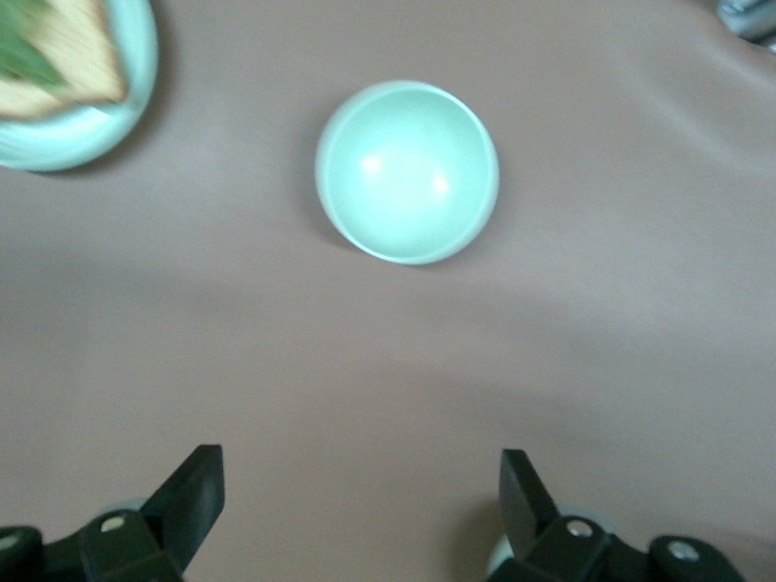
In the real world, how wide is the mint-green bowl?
14.3 cm.
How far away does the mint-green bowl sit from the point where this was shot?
40.2 cm.
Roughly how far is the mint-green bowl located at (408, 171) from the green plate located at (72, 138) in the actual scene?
28.0 cm.
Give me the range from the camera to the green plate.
38.6 cm.
